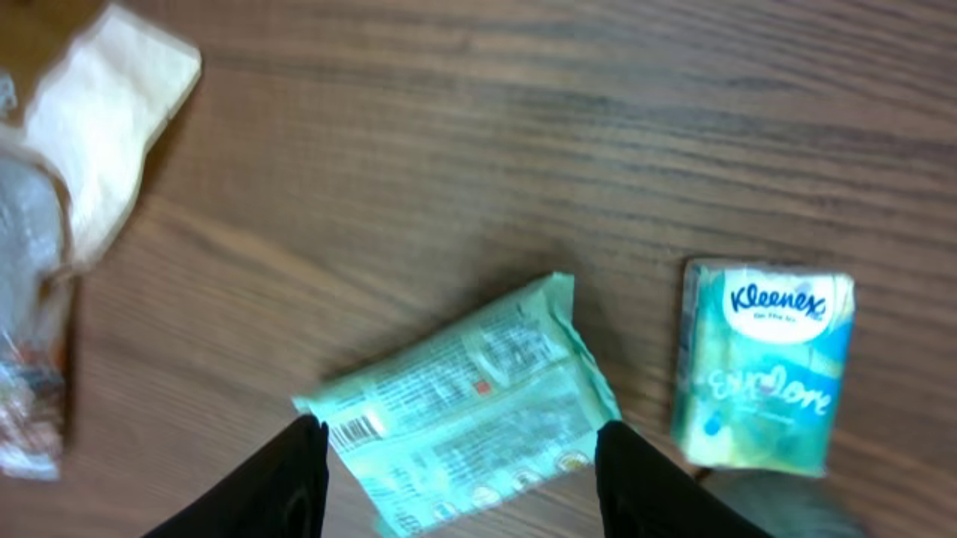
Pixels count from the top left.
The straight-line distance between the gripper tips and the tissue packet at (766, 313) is 4.9 in.
